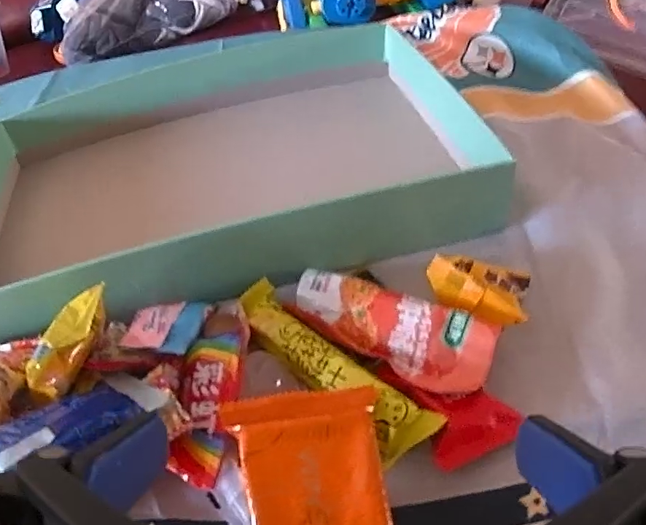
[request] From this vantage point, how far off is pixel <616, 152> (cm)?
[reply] Around 39.8 centimeters.
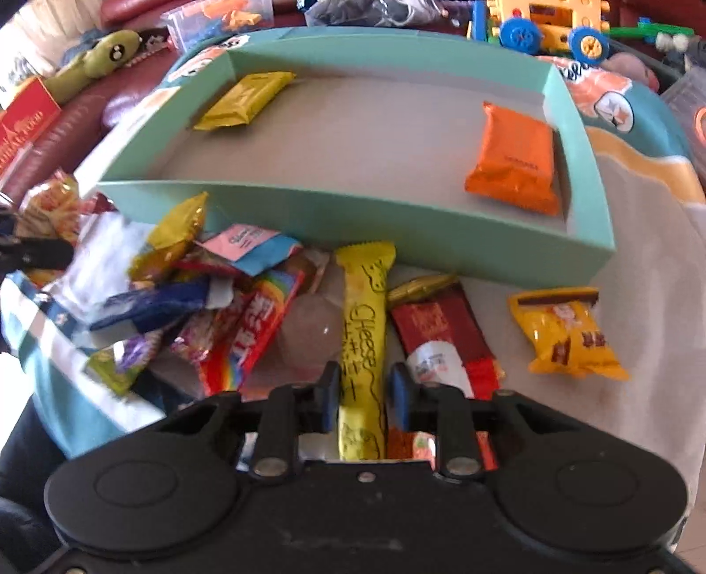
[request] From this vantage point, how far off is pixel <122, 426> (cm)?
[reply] Around 16.0 centimeters.
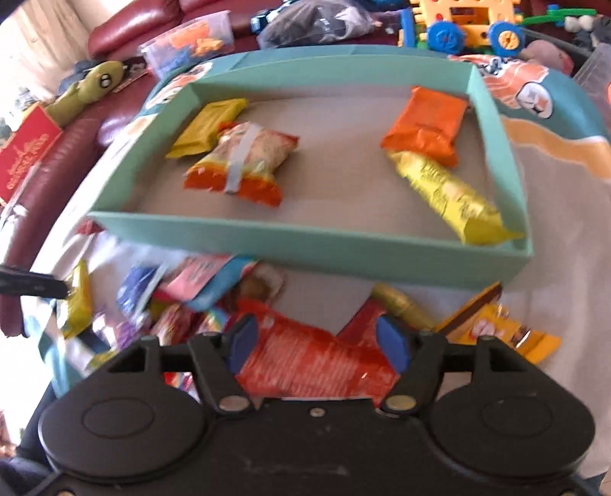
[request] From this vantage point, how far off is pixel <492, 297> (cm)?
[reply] Around 15.7 centimeters.
